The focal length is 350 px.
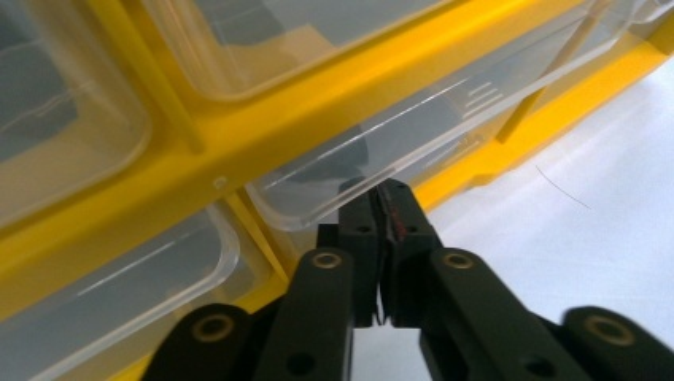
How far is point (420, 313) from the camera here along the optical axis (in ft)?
0.257

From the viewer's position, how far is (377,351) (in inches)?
5.96

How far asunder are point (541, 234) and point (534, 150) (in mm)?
43

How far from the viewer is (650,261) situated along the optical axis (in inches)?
6.55

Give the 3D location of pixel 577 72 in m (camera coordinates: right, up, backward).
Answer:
(0.118, 0.059, -0.169)

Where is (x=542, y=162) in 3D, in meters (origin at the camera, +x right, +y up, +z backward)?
(0.114, 0.016, -0.191)

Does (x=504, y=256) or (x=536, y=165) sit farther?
(x=536, y=165)

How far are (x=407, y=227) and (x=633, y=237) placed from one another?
16.0cm

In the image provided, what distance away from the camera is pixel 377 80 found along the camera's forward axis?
64mm

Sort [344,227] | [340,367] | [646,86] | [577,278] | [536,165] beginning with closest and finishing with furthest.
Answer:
[340,367] → [344,227] → [577,278] → [536,165] → [646,86]

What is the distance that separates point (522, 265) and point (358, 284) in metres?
0.124

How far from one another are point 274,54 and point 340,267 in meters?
0.041

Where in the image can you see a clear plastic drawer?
(414, 119)

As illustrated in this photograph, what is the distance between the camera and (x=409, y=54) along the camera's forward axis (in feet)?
0.214

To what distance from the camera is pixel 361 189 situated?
0.317 feet

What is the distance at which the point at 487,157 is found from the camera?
165mm

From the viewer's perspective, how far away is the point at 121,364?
0.364 feet

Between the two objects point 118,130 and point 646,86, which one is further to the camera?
point 646,86
